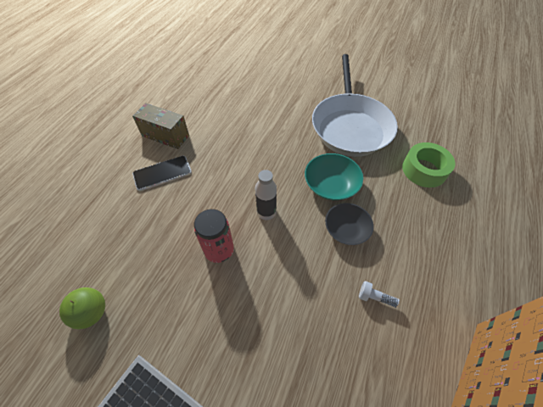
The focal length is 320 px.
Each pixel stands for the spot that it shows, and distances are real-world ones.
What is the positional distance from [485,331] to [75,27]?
1.657 metres

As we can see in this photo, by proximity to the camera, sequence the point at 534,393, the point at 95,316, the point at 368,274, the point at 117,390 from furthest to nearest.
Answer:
the point at 368,274
the point at 95,316
the point at 117,390
the point at 534,393

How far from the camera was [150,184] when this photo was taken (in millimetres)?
819

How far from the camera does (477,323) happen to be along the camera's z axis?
63.5 centimetres

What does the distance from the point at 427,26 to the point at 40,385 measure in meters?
1.628

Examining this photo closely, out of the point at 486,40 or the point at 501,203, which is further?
the point at 486,40

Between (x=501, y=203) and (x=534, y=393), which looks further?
(x=501, y=203)

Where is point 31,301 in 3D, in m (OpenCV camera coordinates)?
(-0.502, 0.205, 0.661)

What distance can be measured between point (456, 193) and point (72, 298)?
902mm

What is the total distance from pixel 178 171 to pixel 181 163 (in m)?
0.030

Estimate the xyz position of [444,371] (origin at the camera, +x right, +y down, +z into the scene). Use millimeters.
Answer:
(322, 314, 588)

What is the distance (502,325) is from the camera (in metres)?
0.544

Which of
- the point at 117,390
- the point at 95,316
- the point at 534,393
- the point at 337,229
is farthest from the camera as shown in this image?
the point at 337,229

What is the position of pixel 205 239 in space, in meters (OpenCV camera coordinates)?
(-0.129, 0.071, 0.618)

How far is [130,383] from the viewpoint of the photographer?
56.3cm

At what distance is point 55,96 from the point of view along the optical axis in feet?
3.375

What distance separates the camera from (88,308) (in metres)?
0.592

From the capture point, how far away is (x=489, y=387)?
1.582 feet

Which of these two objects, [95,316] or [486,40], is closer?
[95,316]

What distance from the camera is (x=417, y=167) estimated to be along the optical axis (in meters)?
0.798

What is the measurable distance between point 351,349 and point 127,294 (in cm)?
47.2

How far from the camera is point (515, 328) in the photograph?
0.503 m

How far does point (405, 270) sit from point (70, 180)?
868 millimetres
